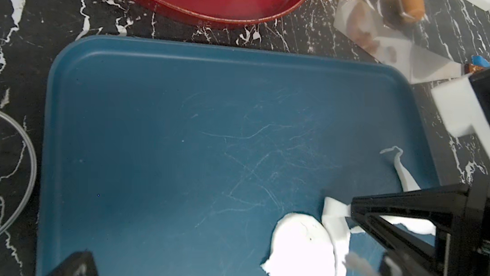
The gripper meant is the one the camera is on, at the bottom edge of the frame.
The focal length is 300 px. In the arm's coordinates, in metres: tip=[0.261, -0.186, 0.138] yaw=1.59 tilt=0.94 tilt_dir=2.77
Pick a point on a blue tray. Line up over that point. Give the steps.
Blue tray: at (199, 141)
Going straight down, the gripper lands at: (152, 245)
Offset right in the image ≈ 0.029 m
Offset up in the image ≈ 0.067 m
Image right, in the arm's axes = (cos(yaw), sin(yaw)) = (cos(1.59), sin(1.59)) = (-0.019, 1.000)
Image up, in the arm's axes = (-sin(yaw), cos(yaw)) = (-1.000, -0.019)
Move = offset right × image right + offset up × image up = 0.029 × (-0.019, 1.000) + 0.067 × (-1.000, -0.019) = (-0.068, 0.028) m
Target = tip + move = (0.261, -0.186) + (-0.068, 0.028) = (0.193, -0.158) m
Length of the move = √((-0.068)² + 0.028²) = 0.074 m
Already lined up (within 0.02 m)? 0.074 ≥ 0.02, so no
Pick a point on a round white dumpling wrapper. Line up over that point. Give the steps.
Round white dumpling wrapper: at (298, 267)
Going straight down, the gripper lands at: (152, 245)
Offset right in the image ≈ 0.112 m
Offset up in the image ≈ -0.017 m
Image right, in the arm's axes = (cos(yaw), sin(yaw)) = (cos(1.59), sin(1.59)) = (-0.019, 1.000)
Image up, in the arm's axes = (-sin(yaw), cos(yaw)) = (-1.000, -0.019)
Move = offset right × image right + offset up × image up = 0.112 × (-0.019, 1.000) + (-0.017) × (-1.000, -0.019) = (0.015, 0.112) m
Target = tip + move = (0.261, -0.186) + (0.015, 0.112) = (0.276, -0.074) m
Length of the move = √(0.015² + 0.112²) = 0.113 m
Already lined up (within 0.02 m)? 0.113 ≥ 0.02, so no
